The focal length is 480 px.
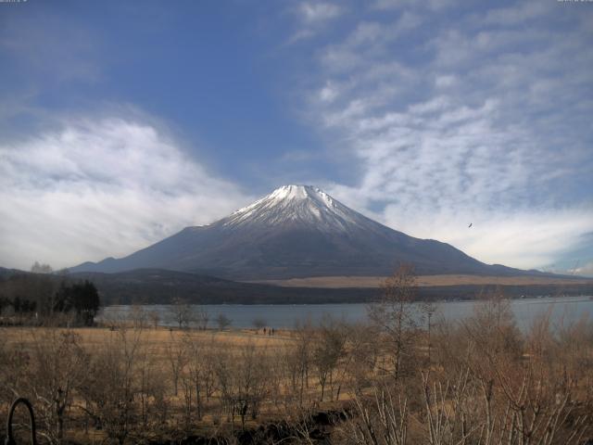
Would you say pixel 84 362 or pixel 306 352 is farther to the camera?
pixel 306 352

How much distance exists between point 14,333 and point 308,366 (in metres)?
14.3

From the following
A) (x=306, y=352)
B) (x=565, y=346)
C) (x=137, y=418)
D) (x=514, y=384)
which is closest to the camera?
(x=514, y=384)

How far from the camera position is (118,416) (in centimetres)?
1633

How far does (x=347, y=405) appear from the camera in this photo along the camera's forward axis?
22406 mm

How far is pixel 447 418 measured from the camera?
481 cm

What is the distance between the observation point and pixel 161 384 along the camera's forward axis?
62.6 ft

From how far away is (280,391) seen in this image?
80.9 feet

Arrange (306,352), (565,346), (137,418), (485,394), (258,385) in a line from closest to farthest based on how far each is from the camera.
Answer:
1. (485,394)
2. (565,346)
3. (137,418)
4. (258,385)
5. (306,352)

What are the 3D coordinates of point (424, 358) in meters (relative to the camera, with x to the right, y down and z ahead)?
(5.95, 6.30, 22.44)

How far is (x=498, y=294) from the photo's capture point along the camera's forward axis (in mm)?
27844

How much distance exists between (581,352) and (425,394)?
49.9 feet

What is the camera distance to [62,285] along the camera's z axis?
7612cm

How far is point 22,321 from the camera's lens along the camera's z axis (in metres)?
19.3

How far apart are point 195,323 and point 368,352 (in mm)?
61524

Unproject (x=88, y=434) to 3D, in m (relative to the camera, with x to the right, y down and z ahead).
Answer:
(-7.25, 7.38, 16.86)

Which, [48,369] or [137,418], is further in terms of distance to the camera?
[137,418]

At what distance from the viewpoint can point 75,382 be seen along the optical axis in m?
14.9

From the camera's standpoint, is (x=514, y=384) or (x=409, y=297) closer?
(x=514, y=384)

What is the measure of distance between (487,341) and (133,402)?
1311 centimetres

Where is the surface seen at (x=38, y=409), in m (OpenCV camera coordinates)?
(-7.35, 5.32, 13.79)

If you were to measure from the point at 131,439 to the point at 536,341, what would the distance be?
14.4 m

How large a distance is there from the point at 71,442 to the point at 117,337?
4.06m
